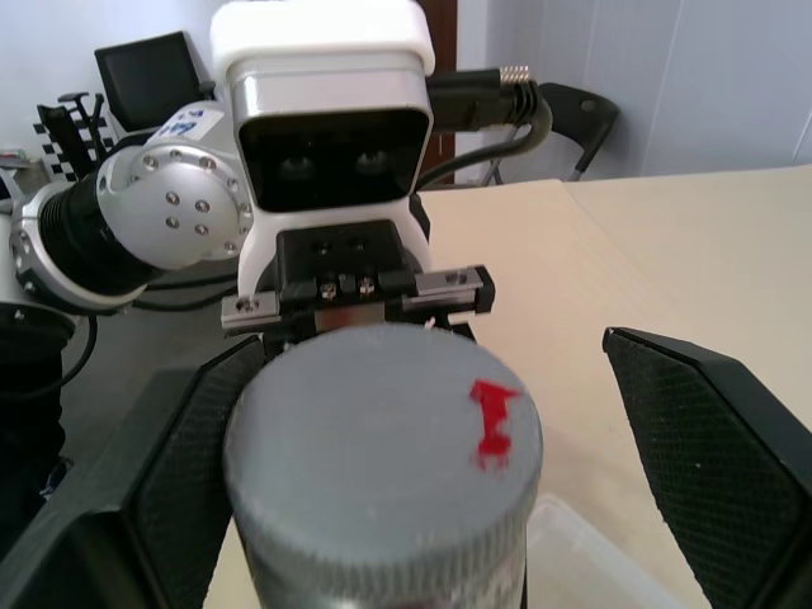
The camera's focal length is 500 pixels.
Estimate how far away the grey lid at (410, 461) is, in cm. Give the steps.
Actual span ≈ 4.5 cm
Opposite edges: (225, 461), (539, 461)
Apparent span = 539 - 225 = 314 px
Distance from the camera = focal length × actual span / apparent span = 500 × 4.5 / 314 = 7.2 cm
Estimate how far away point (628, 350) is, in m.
0.093
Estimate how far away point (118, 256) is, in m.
0.217
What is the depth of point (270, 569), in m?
0.066
